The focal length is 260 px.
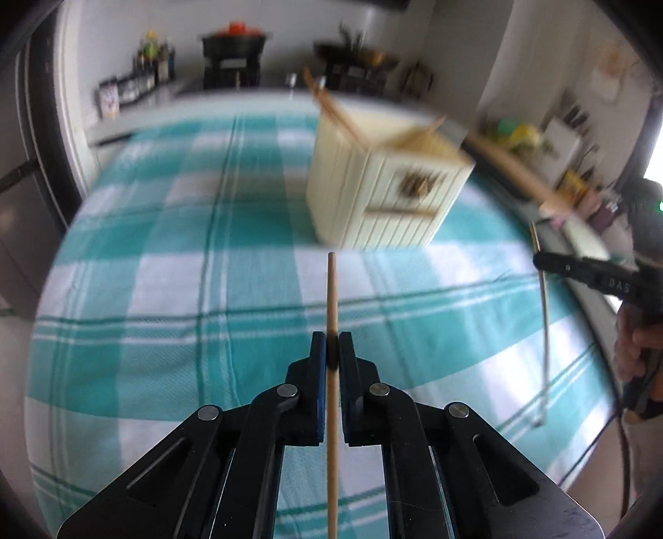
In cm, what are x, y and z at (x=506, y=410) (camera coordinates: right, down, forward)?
(19.0, 14.6, 19.8)

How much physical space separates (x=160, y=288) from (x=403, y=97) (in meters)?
1.107

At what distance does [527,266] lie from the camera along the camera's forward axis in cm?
36.5

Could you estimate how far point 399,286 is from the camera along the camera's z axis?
27.7 cm

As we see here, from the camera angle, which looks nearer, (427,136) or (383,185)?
(383,185)

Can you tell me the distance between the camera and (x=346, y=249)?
293mm

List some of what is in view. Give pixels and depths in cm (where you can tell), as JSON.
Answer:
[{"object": "checked cloth", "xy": [166, 270], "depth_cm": 23.1}, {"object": "chopstick", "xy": [332, 290]}]

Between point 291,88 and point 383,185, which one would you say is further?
point 291,88

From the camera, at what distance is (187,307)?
0.698ft

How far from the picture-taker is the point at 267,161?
39.5 cm

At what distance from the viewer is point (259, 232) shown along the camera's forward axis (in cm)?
28.8

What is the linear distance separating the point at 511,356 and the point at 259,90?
0.780 m

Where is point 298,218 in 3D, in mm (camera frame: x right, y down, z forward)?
(-38, -71, 316)

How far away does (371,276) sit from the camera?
0.916 feet

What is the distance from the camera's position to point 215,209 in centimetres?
30.0

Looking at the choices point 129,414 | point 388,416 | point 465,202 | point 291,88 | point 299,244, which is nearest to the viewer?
point 388,416

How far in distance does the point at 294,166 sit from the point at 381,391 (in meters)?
0.398

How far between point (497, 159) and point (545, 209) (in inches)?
7.25
